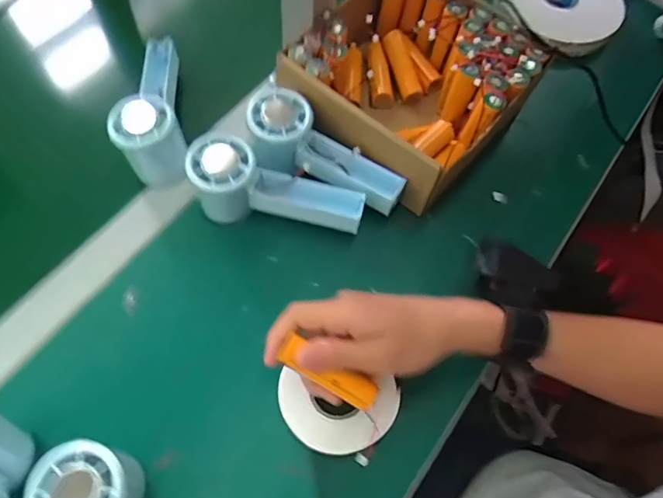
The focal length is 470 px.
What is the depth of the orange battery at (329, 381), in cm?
32.0
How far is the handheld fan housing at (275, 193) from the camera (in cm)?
40.5
